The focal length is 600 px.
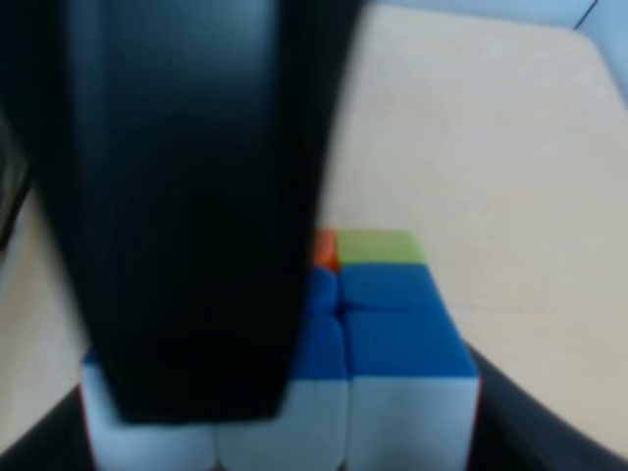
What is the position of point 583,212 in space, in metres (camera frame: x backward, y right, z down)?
(-0.509, 0.221, -0.030)

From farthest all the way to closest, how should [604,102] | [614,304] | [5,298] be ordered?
[604,102] > [614,304] > [5,298]

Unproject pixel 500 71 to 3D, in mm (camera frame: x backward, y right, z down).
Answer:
(-586, 175, -171)

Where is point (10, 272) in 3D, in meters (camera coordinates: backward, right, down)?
(-0.371, -0.189, 0.015)

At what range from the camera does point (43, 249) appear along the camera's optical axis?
385 mm

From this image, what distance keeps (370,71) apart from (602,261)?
0.25m

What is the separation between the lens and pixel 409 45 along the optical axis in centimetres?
57.5

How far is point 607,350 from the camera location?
17.48 inches

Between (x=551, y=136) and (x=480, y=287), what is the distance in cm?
18.8

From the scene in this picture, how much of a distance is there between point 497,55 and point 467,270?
0.861 ft

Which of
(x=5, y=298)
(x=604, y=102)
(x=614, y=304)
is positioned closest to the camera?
(x=5, y=298)

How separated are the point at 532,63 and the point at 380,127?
8.22 inches

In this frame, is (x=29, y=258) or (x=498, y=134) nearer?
(x=29, y=258)

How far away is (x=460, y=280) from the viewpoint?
1.463ft

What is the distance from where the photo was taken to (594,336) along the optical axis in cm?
44.8

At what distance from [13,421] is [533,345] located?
33.7 centimetres

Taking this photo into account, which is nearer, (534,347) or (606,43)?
(534,347)

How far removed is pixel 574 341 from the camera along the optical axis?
0.44m

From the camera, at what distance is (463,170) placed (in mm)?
502

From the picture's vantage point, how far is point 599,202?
0.52 metres

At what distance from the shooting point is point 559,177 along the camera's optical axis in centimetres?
52.4

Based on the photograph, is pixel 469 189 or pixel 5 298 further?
pixel 469 189

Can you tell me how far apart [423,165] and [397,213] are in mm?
58
